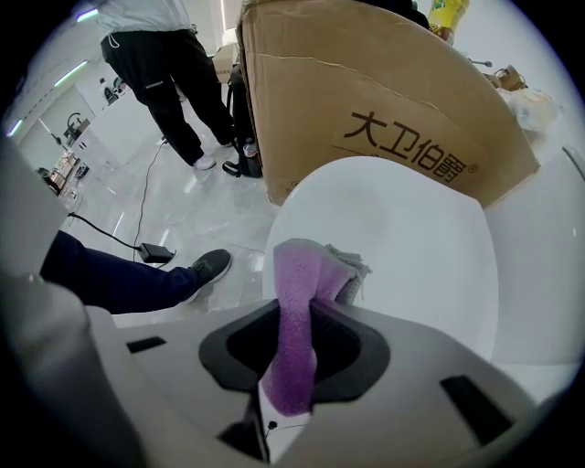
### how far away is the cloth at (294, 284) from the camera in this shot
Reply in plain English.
Roughly 100 millimeters.

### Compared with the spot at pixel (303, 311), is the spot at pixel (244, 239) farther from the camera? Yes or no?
Yes

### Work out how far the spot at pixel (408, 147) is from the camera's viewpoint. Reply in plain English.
The camera is 237 millimeters from the spot at pixel (408, 147).

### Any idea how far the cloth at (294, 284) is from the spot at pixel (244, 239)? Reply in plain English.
roughly 505 millimeters

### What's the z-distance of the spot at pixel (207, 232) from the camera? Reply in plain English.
Close to 561 millimeters.

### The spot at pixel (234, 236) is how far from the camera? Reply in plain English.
561 millimeters, roughly.

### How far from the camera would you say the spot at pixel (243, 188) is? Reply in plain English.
About 646 millimeters from the camera.

